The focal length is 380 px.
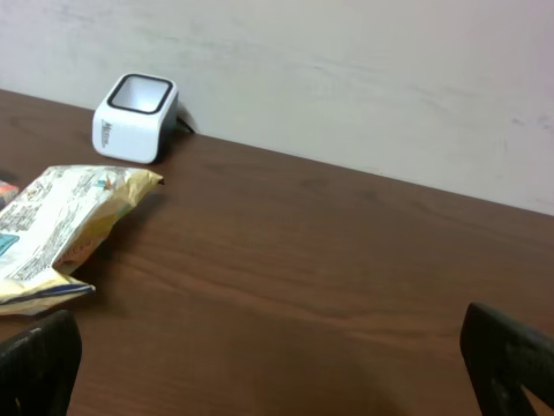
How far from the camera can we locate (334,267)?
0.394m

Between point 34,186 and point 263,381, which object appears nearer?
point 263,381

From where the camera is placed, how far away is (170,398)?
24.3 centimetres

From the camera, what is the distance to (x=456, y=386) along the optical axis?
0.298 metres

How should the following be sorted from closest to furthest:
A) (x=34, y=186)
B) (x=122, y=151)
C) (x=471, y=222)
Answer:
(x=34, y=186), (x=122, y=151), (x=471, y=222)

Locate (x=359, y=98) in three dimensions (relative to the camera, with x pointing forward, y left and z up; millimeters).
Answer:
(568, -124, 165)

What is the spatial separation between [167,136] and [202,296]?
300 mm

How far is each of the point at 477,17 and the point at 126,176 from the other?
0.490 metres

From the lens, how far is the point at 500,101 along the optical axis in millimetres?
548

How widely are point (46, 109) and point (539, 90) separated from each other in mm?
749

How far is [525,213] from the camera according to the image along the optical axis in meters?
0.608

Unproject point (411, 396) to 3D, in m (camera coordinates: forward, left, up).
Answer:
(0.281, -0.100, -0.140)

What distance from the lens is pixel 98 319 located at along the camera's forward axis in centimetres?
28.2

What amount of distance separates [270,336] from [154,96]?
37.0 cm

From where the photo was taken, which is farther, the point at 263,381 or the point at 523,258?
the point at 523,258

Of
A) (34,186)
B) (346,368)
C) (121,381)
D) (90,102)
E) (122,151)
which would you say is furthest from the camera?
(90,102)

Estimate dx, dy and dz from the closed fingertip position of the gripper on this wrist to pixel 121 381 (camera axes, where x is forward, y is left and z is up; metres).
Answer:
(0.150, 0.100, -0.081)

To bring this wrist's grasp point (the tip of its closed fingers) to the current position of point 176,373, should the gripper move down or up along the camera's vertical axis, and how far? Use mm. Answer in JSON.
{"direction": "down", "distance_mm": 81}

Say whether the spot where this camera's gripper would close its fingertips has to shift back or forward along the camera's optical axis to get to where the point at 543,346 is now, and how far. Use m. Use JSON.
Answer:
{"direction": "back", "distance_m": 0.023}

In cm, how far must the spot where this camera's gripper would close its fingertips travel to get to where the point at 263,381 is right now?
19.3

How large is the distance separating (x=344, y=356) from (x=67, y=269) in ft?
0.747

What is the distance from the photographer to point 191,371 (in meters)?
0.262

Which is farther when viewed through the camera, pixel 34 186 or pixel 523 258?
pixel 523 258

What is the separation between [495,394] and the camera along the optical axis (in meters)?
0.085

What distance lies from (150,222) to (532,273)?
455 millimetres

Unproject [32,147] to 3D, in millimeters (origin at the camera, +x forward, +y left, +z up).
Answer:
(481, 323, 80)

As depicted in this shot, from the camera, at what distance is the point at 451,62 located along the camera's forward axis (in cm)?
53.1
